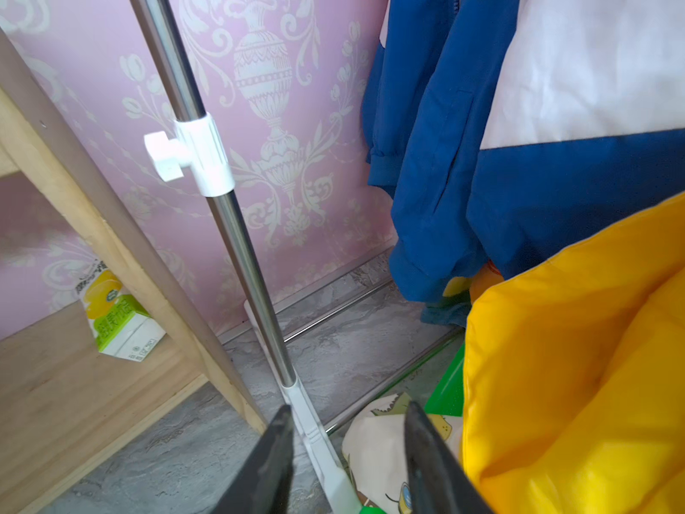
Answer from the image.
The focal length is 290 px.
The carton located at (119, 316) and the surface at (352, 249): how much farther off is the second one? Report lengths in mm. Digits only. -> 410
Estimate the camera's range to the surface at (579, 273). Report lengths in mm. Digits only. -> 132
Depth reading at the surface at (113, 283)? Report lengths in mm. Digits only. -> 299
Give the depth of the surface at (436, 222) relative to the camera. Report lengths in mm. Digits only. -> 270
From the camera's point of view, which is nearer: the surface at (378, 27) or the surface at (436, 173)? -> surface at (436, 173)
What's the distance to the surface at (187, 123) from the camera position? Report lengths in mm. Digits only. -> 190
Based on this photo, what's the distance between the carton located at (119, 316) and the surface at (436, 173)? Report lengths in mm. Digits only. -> 317
